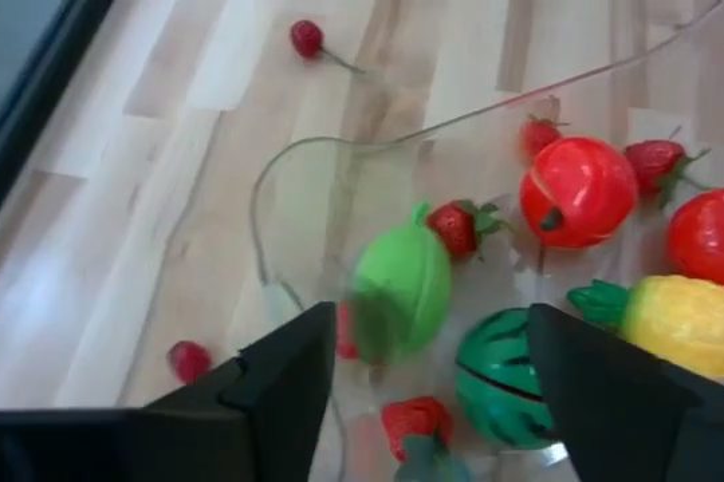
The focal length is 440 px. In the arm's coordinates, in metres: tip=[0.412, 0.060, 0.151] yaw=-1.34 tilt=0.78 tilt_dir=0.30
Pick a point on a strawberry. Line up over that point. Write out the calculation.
Strawberry: at (418, 415)
Going straight down, the gripper lands at: (431, 387)
Error right in the picture ~ -0.007 m
Error up in the picture ~ -0.016 m
Picture right, in the arm's axes = (cos(yaw), sin(yaw)) = (cos(-1.34), sin(-1.34)) = (0.229, -0.973)
Picture up, in the arm's axes = (-sin(yaw), cos(yaw)) = (0.973, 0.229)
Move = error right * picture right + error up * picture up = -0.007 * (0.229, -0.973) + (-0.016) * (0.973, 0.229) = (-0.017, 0.003) m
Goal = tip + move = (0.412, 0.060) + (-0.017, 0.003) = (0.395, 0.063) m
Distance to move = sqrt((-0.017)**2 + 0.003**2) = 0.017 m
Lined up already (within 0.02 m)? 0.017 < 0.02, so yes
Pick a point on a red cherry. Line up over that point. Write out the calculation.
Red cherry: at (189, 356)
Going straight down, the gripper lands at: (431, 387)
Error right in the picture ~ -0.131 m
Error up in the picture ~ 0.015 m
Picture right, in the arm's axes = (cos(yaw), sin(yaw)) = (cos(-1.34), sin(-1.34)) = (0.229, -0.973)
Picture up, in the arm's axes = (-sin(yaw), cos(yaw)) = (0.973, 0.229)
Move = error right * picture right + error up * picture up = -0.131 * (0.229, -0.973) + 0.015 * (0.973, 0.229) = (-0.015, 0.131) m
Goal = tip + move = (0.412, 0.060) + (-0.015, 0.131) = (0.397, 0.191) m
Distance to move = sqrt((-0.015)**2 + 0.131**2) = 0.132 m
Lined up already (within 0.02 m)? 0.132 >= 0.02, so no
